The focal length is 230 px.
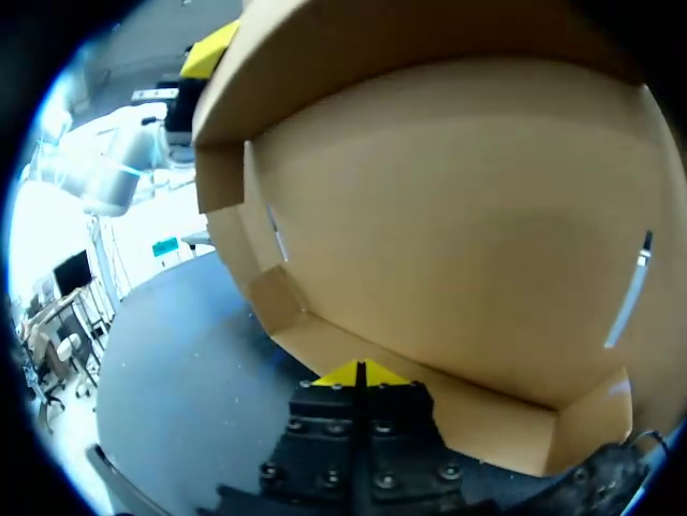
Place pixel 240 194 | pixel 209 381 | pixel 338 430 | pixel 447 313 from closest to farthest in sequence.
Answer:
1. pixel 338 430
2. pixel 447 313
3. pixel 209 381
4. pixel 240 194

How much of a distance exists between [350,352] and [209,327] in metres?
0.14

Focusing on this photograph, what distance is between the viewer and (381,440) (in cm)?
5.6

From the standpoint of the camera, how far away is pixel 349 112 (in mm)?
69

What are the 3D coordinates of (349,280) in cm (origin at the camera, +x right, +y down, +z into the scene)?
(-0.5, 0.2, 12.2)

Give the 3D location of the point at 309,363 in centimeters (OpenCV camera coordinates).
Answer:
(-2.9, 5.2, 12.5)

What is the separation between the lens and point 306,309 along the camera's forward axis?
0.575ft

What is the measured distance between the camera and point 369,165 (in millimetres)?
77

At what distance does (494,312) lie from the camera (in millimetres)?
72

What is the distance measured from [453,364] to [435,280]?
0.05m

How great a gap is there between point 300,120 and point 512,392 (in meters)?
0.16

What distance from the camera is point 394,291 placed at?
104 mm

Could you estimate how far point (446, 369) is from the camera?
0.10 m

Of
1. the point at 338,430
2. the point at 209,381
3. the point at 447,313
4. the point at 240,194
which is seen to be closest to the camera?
the point at 338,430

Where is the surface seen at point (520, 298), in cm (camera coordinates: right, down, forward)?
(5.5, 0.7, 6.2)

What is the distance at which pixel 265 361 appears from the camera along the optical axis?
13.2 cm

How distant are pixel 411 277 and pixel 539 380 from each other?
0.07 m

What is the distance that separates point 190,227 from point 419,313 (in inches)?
115.78

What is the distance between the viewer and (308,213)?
116 millimetres

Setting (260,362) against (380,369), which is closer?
(380,369)

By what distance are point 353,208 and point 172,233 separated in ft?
9.46

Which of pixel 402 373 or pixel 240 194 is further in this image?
pixel 240 194
